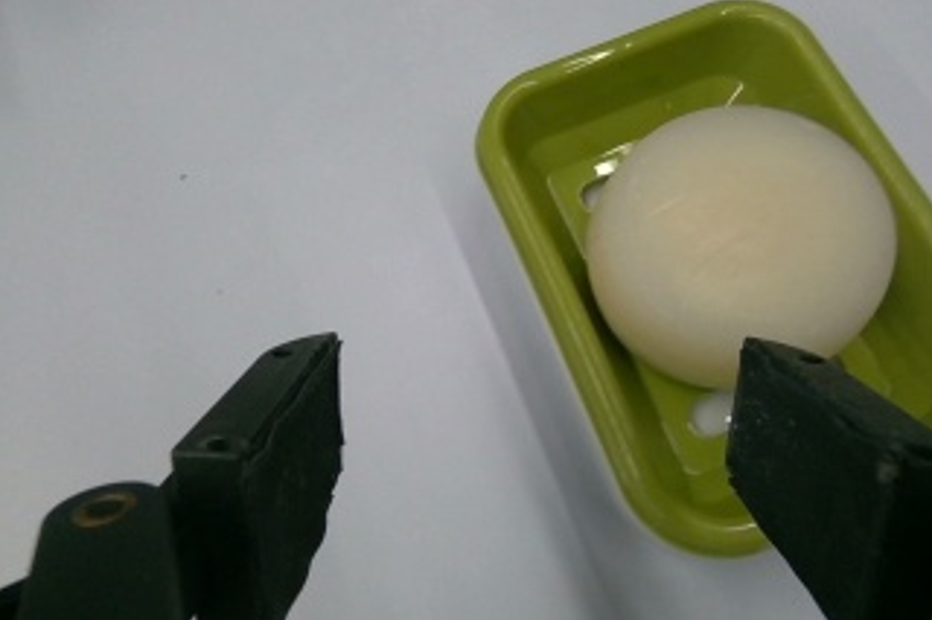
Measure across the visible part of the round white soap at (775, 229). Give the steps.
True size ≈ 6.8 cm
Edge pixels: (591, 289), (888, 193)
Size in pixels = sqrt((888 - 591)^2 + (289 - 193)^2) = 312 px
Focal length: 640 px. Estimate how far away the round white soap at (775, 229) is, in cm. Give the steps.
Distance = focal length * true size / size in pixels = 640 * 6.8 / 312 = 13.9 cm
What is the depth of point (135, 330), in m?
0.20
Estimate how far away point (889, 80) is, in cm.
19.8
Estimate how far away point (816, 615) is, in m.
0.15
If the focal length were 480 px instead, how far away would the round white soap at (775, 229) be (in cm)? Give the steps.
Distance = focal length * true size / size in pixels = 480 * 6.8 / 312 = 10.5 cm
